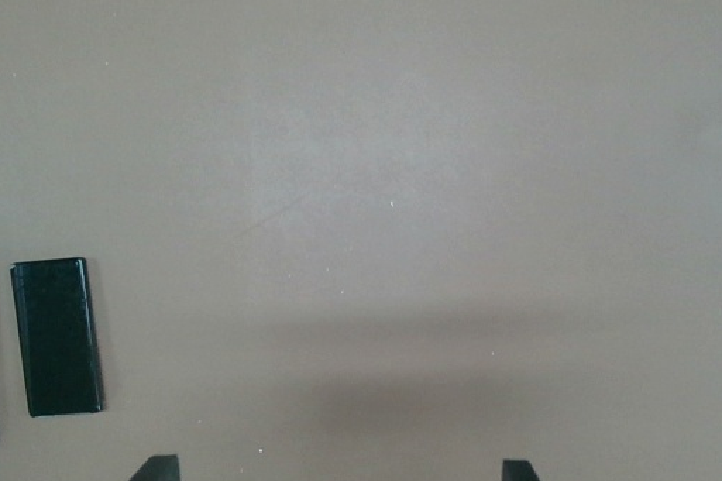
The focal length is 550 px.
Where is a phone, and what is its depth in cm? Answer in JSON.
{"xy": [51, 291], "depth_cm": 53.4}
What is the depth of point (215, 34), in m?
0.521
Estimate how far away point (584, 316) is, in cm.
55.0
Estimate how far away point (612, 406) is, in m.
0.558
